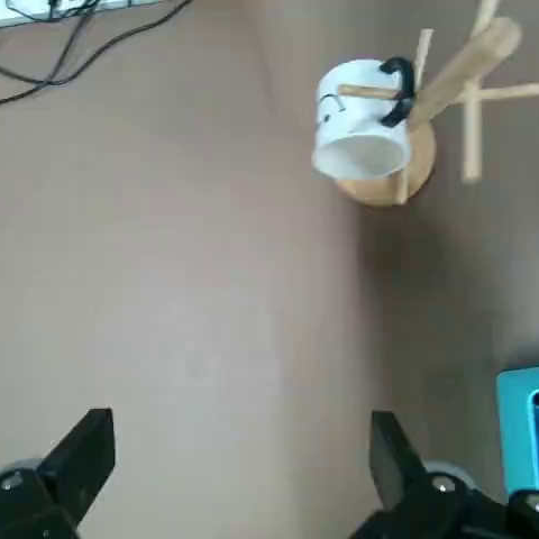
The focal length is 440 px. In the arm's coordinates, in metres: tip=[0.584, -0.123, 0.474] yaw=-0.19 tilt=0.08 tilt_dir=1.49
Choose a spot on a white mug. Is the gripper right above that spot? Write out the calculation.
White mug: at (362, 128)
Going straight down, the gripper lands at: (270, 294)
Gap right in the image ≈ 0.089 m
Gap up in the image ≈ 0.172 m
Image right, in the arm's axes = (cos(yaw), sin(yaw)) = (cos(-0.19), sin(-0.19)) = (0.982, -0.189)
Image up, in the arm's axes = (-sin(yaw), cos(yaw)) = (0.189, 0.982)
Move = gap right * image right + gap up * image up = 0.089 * (0.982, -0.189) + 0.172 * (0.189, 0.982) = (0.120, 0.152) m
Target = tip + move = (0.584, -0.123) + (0.120, 0.152) = (0.704, 0.029) m
Distance to move = sqrt(0.120^2 + 0.152^2) = 0.194 m
Lined up (within 0.02 m)? 0.194 >= 0.02, so no
